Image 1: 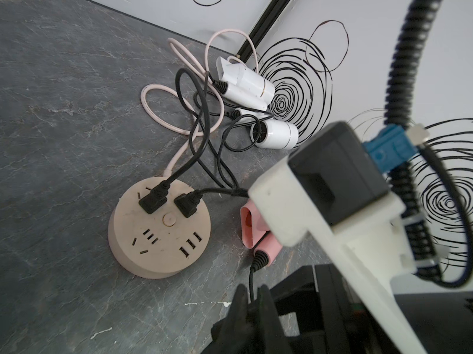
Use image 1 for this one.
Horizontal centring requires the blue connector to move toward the left.
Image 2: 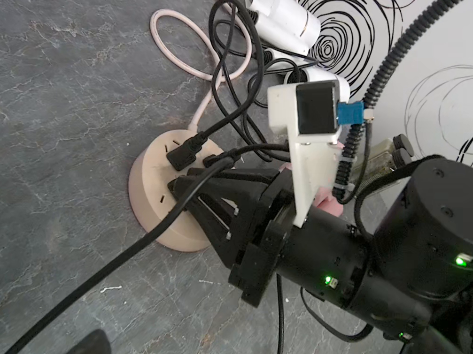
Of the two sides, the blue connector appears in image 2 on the right.
